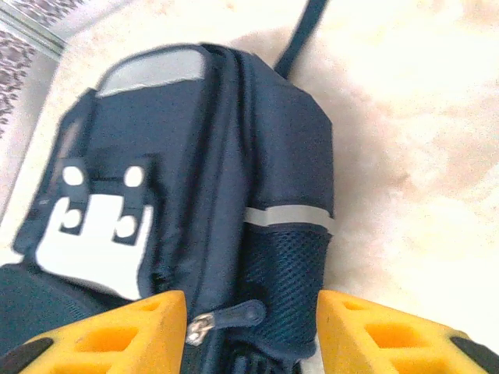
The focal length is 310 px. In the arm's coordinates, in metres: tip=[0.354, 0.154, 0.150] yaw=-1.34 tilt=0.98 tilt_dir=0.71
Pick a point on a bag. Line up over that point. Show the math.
Bag: pixel (188, 179)
Spot straight below the gripper: (370, 309)
Error right in the picture ≈ -0.077 m
Error up in the picture ≈ 0.078 m
Picture right, in the arm's axes = (cos(yaw), sin(yaw)) = (cos(-1.34), sin(-1.34)) = (0.229, -0.973)
Picture up, in the arm's axes = (-sin(yaw), cos(yaw)) = (0.973, 0.229)
Move = error right · picture right + error up · picture up = -0.077 · (0.229, -0.973) + 0.078 · (0.973, 0.229) = (0.058, 0.093) m
Target = tip + move = (0.354, 0.154) + (0.058, 0.093) = (0.412, 0.247) m
Length of the move = √(0.058² + 0.093²) = 0.110 m
Lined up to begin with (within 0.02 m)? 0.110 ≥ 0.02, so no
